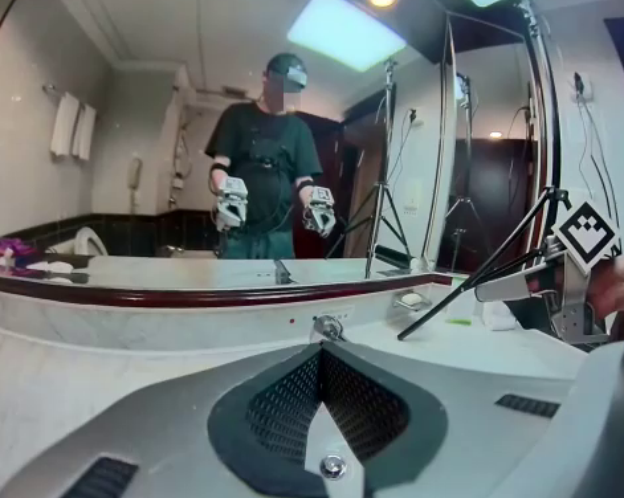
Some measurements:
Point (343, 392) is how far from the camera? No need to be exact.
I'd say 8 centimeters.
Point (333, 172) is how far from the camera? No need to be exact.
I'd say 192 centimeters.
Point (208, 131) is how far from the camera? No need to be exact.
I'd say 174 centimeters.
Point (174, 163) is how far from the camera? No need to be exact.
I'd say 167 centimeters.
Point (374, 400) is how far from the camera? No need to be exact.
I'd say 6 centimeters.
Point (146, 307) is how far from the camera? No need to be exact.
I'd say 28 centimeters.
